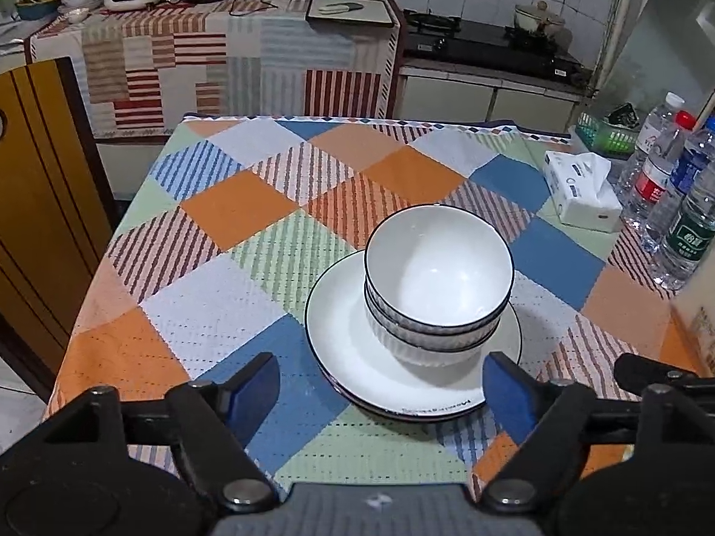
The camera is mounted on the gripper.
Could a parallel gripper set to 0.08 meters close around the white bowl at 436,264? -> no
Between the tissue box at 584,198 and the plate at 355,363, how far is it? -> 0.424 meters
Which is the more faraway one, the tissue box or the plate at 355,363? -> the tissue box
